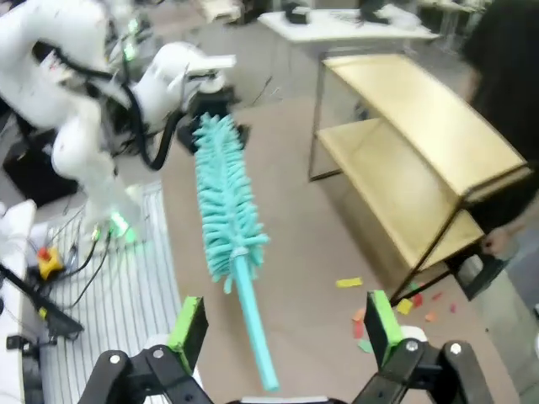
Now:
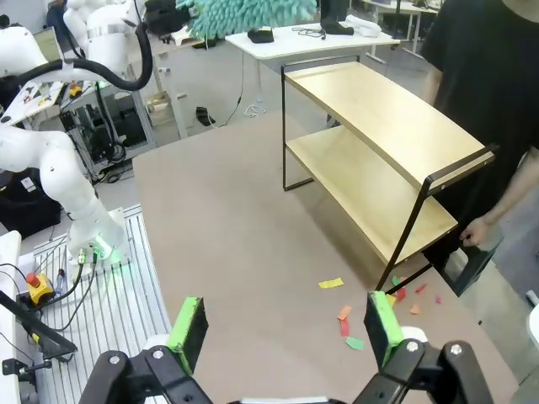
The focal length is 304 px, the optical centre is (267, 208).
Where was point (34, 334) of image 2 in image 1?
[41, 309]
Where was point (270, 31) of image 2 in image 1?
[305, 13]
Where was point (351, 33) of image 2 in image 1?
[387, 23]
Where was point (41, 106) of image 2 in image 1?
[65, 75]
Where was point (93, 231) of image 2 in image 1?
[109, 208]
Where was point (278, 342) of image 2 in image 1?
[289, 339]
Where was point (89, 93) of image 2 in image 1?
[117, 64]
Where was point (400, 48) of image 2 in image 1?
[434, 44]
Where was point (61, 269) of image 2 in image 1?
[73, 244]
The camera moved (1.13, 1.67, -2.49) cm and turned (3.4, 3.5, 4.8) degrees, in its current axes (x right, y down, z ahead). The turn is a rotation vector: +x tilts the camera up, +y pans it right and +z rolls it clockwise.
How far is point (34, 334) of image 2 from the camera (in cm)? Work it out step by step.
Same point in image 1: (41, 309)
Lens distortion: too large to triangulate
Estimated depth ≈ 66.4 cm
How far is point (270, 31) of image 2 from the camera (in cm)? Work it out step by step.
Same point in image 1: (305, 13)
Lens distortion: too large to triangulate
Estimated depth ≈ 174.4 cm
